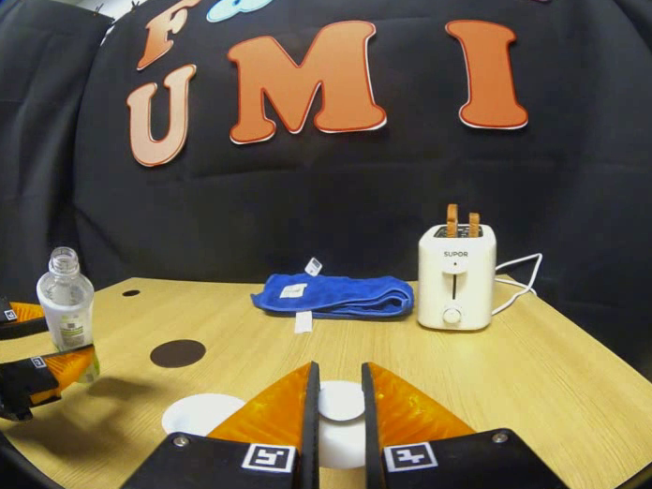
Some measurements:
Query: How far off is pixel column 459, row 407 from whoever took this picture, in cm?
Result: roughly 25.9 centimeters
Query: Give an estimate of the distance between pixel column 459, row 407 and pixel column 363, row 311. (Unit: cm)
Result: roughly 28.7 centimeters
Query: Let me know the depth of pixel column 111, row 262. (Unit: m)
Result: roughly 0.884 meters
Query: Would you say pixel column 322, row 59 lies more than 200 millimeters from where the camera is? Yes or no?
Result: yes
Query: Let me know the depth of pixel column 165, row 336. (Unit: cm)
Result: roughly 47.5 centimeters
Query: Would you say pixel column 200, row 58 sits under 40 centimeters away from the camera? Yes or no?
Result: no
